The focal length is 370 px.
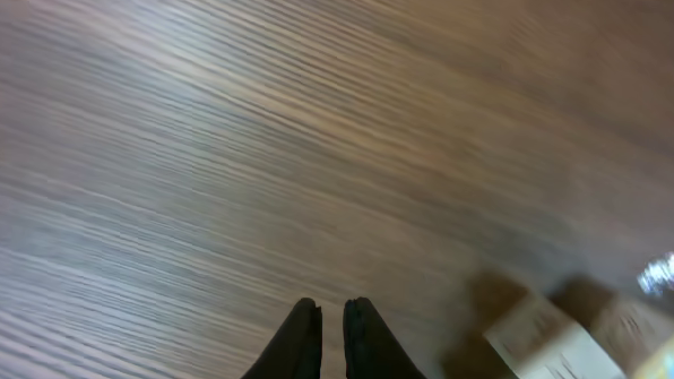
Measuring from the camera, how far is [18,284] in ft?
0.52

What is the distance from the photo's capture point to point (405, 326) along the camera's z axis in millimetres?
163

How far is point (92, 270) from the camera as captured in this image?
159mm

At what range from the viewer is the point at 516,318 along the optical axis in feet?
0.52

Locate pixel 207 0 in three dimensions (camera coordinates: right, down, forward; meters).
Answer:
(-0.052, -0.076, 0.147)

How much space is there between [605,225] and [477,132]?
0.07 meters

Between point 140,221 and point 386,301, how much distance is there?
11.2 cm

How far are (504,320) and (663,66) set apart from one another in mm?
127

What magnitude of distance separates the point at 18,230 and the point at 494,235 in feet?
0.67

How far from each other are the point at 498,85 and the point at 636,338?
0.381ft

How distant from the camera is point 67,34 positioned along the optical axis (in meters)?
0.15

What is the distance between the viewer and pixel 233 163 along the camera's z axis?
0.506ft

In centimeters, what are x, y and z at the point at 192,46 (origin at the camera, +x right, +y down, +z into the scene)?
(-5.9, -5.8, 14.9)

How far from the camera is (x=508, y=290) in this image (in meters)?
0.16

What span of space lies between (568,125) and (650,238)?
0.06m

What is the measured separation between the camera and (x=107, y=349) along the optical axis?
0.16m

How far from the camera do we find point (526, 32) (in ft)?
0.49

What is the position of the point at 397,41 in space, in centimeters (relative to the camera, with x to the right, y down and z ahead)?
(2.5, -6.1, 14.9)
